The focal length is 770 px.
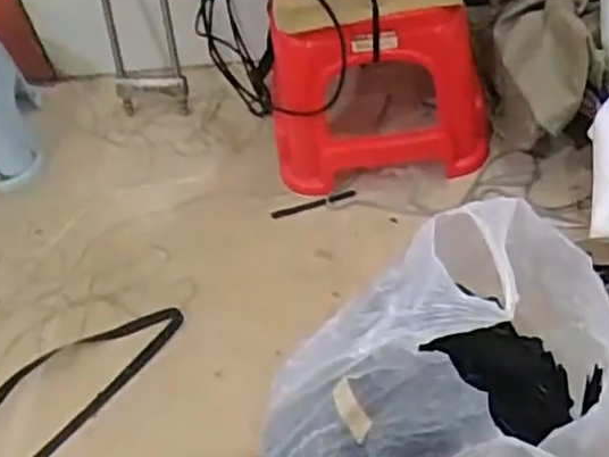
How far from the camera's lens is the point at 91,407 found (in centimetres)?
96.6

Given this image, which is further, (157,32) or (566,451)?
(157,32)

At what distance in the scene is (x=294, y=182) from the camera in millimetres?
1160

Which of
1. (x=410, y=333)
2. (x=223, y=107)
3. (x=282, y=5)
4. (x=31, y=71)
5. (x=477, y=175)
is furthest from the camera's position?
(x=31, y=71)

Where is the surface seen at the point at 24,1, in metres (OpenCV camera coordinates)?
(-0.446, -0.371, 1.342)

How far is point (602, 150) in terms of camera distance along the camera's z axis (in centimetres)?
92.1

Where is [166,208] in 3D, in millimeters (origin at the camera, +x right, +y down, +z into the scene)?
(-191, -29, 1154)

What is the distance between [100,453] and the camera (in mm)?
927

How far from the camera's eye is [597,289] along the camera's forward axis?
25.02 inches

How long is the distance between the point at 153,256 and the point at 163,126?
295 millimetres

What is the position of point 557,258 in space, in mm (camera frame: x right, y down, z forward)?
(238, 28, 693)

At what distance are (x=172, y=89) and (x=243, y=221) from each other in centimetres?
30.7

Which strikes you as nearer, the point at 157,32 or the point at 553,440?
the point at 553,440

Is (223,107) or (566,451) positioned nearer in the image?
(566,451)

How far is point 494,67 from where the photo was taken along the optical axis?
42.14 inches

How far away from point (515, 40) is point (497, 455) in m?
0.678

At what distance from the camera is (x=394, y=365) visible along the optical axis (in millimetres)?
654

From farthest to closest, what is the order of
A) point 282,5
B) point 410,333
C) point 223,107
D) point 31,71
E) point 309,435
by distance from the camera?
point 31,71 → point 223,107 → point 282,5 → point 309,435 → point 410,333

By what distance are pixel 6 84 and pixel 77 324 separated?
16.79 inches

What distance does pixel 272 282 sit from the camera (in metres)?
1.050

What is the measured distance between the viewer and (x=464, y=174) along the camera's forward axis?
1167 millimetres

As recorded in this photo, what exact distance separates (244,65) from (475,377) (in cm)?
75.5

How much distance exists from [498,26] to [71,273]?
69.9cm
